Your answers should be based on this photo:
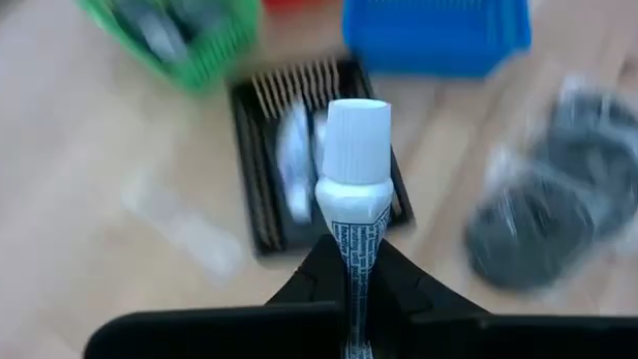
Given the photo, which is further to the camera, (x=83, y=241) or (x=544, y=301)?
(x=83, y=241)

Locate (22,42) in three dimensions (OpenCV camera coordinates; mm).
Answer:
(-336, -155, 379)

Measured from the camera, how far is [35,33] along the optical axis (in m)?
0.382

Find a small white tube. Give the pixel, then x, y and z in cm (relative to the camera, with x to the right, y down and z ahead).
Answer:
(356, 175), at (1.0, -0.1, 8.9)

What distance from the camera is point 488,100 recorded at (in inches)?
12.41

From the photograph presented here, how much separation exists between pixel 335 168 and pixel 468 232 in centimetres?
23.1

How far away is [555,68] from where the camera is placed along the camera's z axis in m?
0.322

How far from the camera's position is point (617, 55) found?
0.328m

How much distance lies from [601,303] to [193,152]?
36.9 centimetres

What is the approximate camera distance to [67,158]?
0.332m

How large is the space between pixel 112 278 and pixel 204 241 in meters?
0.087

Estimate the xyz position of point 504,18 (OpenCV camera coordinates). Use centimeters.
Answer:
(17.7, -15.5, 31.8)

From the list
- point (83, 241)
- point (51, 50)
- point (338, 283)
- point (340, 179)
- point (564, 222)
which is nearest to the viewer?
point (338, 283)

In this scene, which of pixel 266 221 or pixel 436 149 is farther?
pixel 436 149

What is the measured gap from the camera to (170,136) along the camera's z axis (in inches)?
12.99

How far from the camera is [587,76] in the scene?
31.9 centimetres

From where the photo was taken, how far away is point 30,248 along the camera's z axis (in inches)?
12.06

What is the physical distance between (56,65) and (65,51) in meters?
0.020
